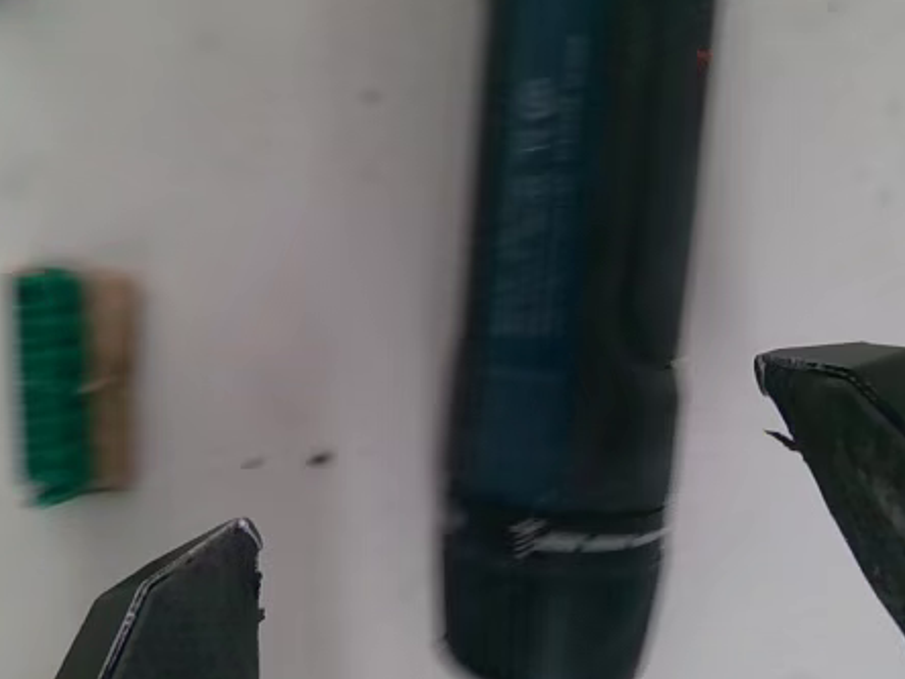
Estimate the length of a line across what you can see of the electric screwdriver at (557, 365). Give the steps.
Real size ≈ 3.2 cm
Edges: (460, 358), (673, 375)
Size in pixels = sqrt((673 - 460)^2 + (375 - 358)^2) = 214 px
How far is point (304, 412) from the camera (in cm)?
14.9
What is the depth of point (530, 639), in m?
0.119
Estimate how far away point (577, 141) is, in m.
0.110
